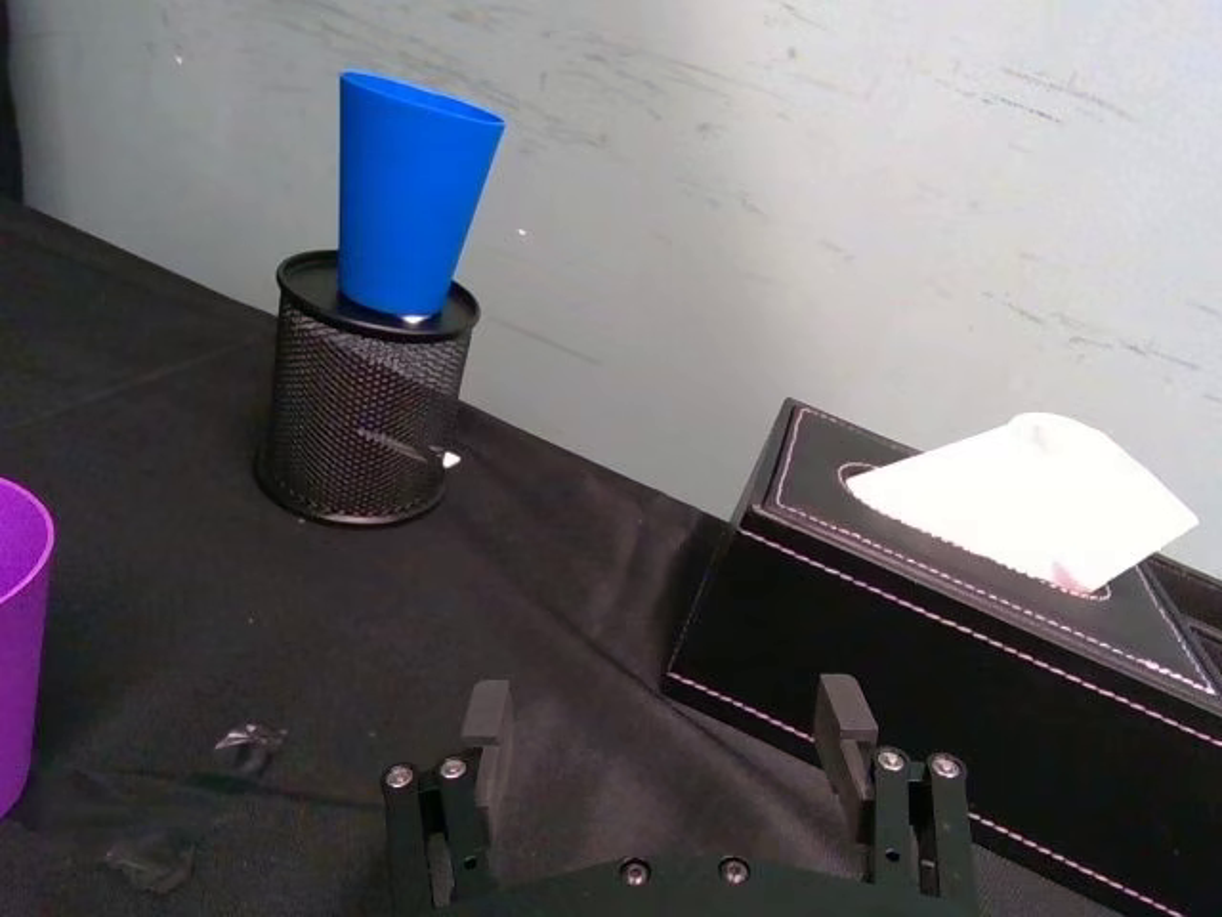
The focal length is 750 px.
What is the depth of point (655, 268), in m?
0.66
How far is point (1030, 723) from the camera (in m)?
0.26
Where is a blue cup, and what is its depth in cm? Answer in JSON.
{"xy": [407, 191], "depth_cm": 27.5}
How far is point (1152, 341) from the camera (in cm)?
54.8
